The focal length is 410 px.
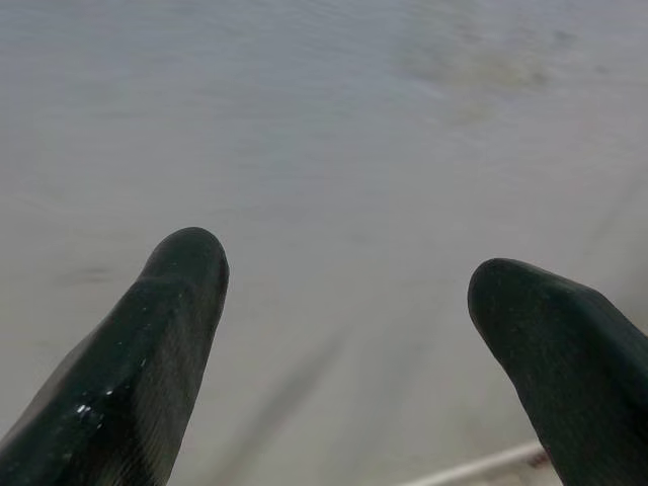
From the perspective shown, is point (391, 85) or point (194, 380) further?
point (391, 85)

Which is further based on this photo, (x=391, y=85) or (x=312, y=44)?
(x=391, y=85)

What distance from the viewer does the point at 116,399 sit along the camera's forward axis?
0.179 ft

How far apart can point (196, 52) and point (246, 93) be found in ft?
0.112

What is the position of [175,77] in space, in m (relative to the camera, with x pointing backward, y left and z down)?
(-0.222, 0.083, -0.088)

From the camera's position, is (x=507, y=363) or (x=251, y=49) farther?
(x=251, y=49)

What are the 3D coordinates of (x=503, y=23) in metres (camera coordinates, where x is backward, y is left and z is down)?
(-0.262, -0.111, -0.138)

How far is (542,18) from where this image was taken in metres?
0.267

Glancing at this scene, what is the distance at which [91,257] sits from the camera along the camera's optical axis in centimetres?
27.6

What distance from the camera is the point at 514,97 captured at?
299 mm

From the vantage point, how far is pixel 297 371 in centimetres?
43.6

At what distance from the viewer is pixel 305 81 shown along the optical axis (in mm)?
246

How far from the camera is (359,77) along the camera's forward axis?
25.5 cm

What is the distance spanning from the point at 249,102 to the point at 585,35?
23.5 cm

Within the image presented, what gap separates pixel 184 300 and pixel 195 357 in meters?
0.014

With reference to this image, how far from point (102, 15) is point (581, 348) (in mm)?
232

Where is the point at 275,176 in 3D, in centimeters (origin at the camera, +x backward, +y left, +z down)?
(-28.0, 3.6, -4.4)

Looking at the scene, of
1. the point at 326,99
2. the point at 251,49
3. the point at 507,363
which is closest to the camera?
the point at 507,363

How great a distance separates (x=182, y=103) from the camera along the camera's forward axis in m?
0.232

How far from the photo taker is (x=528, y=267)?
0.092 meters

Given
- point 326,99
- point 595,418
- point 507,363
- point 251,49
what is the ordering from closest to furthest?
point 595,418 → point 507,363 → point 251,49 → point 326,99

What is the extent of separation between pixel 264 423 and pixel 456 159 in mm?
372

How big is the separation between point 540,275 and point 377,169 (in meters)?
0.226
